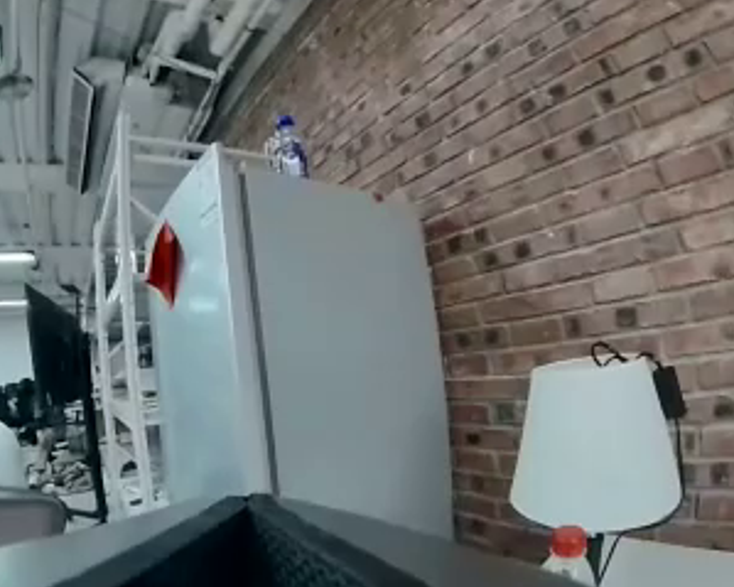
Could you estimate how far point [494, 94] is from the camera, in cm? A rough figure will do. 84 cm
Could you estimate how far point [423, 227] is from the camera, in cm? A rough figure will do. 100 cm
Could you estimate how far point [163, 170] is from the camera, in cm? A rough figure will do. 110 cm
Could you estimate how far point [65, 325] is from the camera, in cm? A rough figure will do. 181 cm
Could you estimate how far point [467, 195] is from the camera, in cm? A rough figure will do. 91 cm
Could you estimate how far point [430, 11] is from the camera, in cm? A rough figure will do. 93 cm
